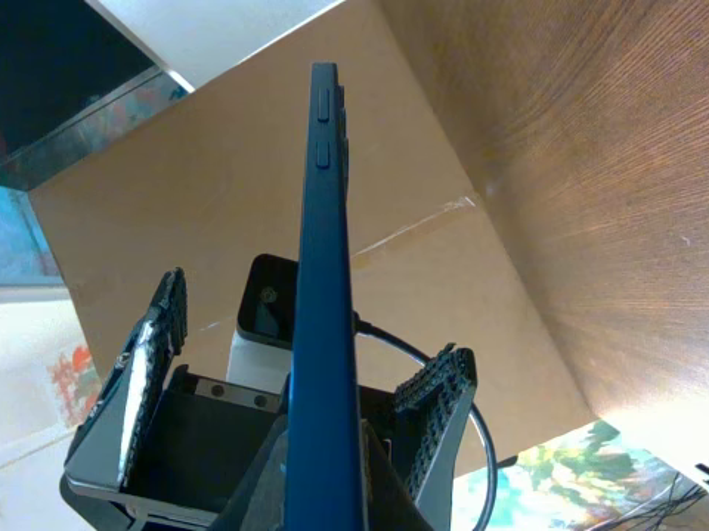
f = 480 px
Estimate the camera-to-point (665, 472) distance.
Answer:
102.7 inches
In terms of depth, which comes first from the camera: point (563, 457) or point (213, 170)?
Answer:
Point (213, 170)
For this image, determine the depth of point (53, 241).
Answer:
37.3 inches
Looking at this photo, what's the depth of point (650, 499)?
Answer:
102.0 inches
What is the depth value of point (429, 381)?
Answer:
7.3 inches
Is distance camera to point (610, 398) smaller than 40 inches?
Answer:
Yes
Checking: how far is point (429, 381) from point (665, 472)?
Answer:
122.2 inches
